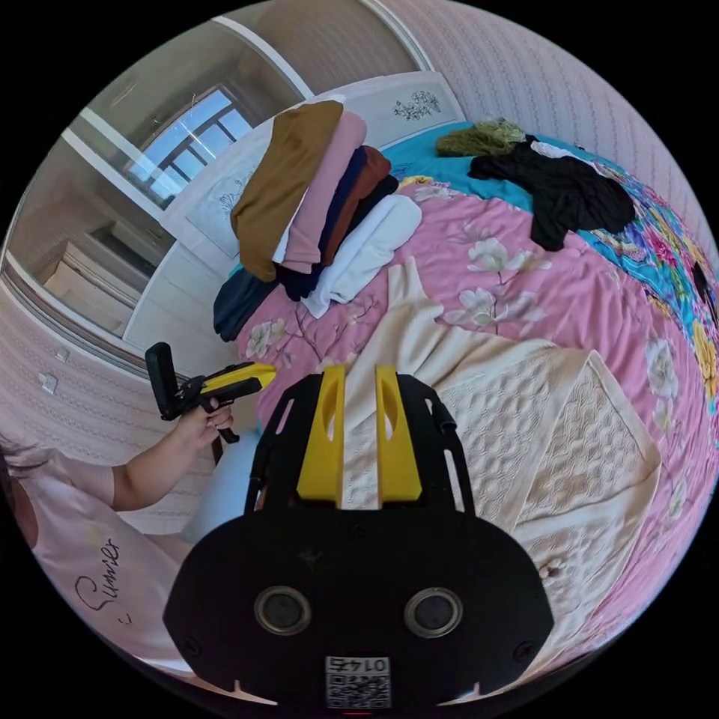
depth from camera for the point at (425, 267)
40.9 cm
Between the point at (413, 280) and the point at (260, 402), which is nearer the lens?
the point at (413, 280)
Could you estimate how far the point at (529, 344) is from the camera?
27.4 cm
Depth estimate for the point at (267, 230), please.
29.2 cm
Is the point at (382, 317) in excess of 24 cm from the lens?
yep
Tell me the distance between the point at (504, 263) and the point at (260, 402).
63.4 cm
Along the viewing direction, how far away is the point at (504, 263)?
33.0 cm
